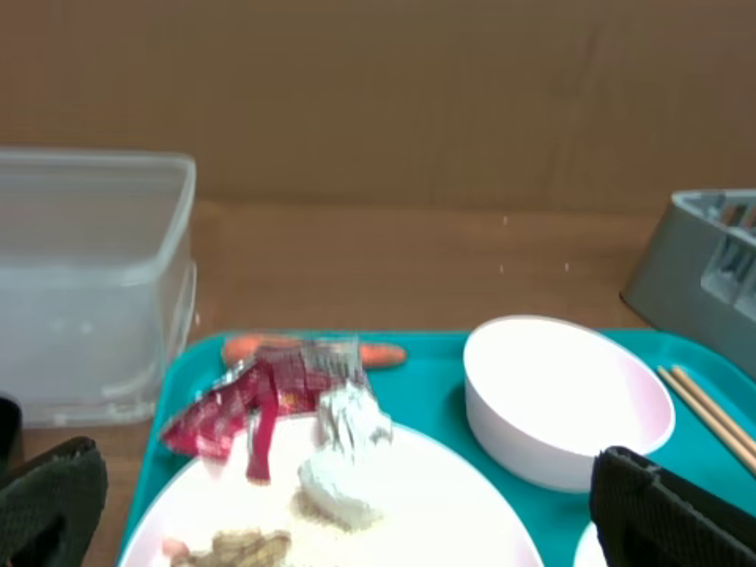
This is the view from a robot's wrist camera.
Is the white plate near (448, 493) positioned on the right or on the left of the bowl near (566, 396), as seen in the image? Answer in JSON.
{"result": "left"}
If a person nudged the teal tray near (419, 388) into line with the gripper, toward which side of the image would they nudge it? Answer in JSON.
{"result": "left"}
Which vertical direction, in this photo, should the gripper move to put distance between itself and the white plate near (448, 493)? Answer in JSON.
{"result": "up"}
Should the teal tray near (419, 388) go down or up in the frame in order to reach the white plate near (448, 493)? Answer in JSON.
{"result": "down"}
